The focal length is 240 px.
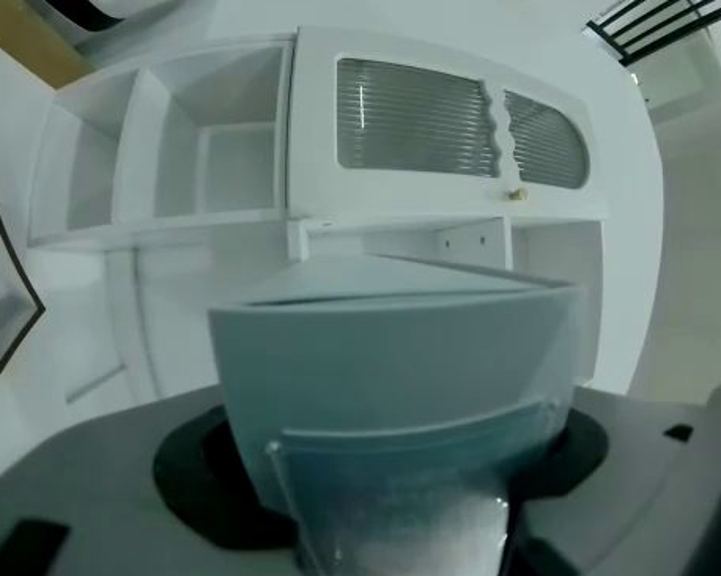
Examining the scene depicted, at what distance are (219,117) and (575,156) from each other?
0.807 m

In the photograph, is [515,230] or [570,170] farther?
[515,230]

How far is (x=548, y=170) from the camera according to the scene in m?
0.329

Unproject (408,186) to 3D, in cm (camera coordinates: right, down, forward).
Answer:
(6.1, -13.3, 28.8)

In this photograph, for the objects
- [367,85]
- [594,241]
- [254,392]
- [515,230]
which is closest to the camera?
[254,392]

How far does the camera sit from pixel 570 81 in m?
0.603

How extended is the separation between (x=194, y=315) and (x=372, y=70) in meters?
0.617

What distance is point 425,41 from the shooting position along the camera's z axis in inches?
10.40

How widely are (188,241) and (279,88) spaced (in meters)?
0.408

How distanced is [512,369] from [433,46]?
19.00 inches

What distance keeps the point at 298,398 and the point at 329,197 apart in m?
0.256

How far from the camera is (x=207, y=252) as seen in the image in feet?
1.667

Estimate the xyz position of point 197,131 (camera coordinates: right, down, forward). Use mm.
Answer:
(-404, -356, 446)

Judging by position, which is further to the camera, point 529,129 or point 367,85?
point 529,129

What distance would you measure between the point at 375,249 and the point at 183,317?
0.489 meters

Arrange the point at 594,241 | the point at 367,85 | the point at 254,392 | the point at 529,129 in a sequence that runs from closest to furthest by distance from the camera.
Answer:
the point at 254,392 → the point at 367,85 → the point at 529,129 → the point at 594,241

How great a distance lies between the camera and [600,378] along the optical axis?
0.825 m

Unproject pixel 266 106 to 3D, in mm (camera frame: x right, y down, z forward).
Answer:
(-212, -377, 409)

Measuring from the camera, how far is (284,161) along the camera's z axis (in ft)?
0.906

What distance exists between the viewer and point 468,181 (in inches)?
11.80

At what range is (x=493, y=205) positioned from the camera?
31.3cm

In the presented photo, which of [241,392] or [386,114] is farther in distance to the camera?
[386,114]

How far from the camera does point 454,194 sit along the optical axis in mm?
299
